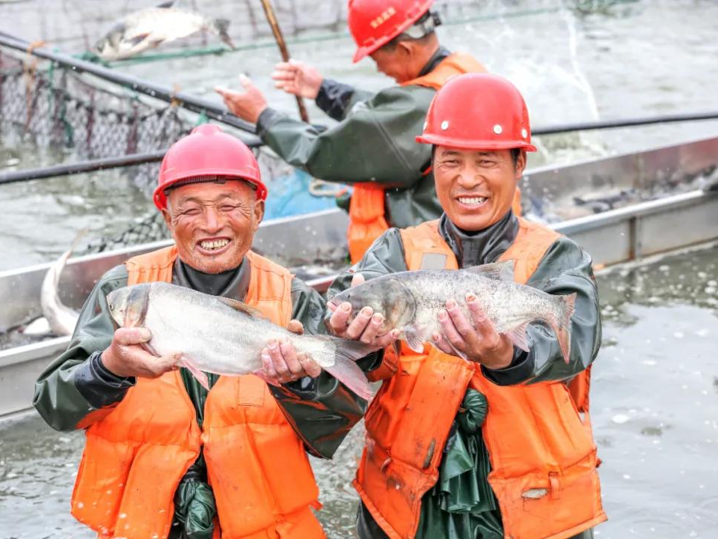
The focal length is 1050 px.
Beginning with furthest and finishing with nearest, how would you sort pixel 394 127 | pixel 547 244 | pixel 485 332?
pixel 394 127 > pixel 547 244 > pixel 485 332

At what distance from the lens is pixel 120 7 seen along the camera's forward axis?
605 inches

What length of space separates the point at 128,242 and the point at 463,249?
5.15m

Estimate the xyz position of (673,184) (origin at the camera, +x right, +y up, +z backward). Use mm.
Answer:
(2946, 795, -9888)

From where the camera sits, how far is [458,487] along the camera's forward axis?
3.25m

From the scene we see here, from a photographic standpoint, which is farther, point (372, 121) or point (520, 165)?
point (372, 121)

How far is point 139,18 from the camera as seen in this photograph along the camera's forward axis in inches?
353

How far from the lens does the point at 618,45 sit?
1861cm

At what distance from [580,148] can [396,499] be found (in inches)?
402

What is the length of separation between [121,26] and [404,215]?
478cm

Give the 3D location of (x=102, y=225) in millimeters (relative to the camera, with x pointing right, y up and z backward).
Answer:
(-2491, 425, -10170)

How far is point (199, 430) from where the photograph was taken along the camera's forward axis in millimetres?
3211

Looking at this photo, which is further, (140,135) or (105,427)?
(140,135)

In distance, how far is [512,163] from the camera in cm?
336

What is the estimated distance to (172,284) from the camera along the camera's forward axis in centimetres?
304

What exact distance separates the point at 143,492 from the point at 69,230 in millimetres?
7372

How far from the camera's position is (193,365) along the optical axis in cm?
292

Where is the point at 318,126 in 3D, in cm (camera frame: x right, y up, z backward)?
(-23, 84, -616)

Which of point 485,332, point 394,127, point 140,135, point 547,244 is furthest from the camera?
point 140,135

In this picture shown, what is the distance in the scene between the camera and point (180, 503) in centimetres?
317

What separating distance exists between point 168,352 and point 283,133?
305 centimetres

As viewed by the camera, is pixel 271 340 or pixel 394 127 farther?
pixel 394 127

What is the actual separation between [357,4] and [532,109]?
10578 mm
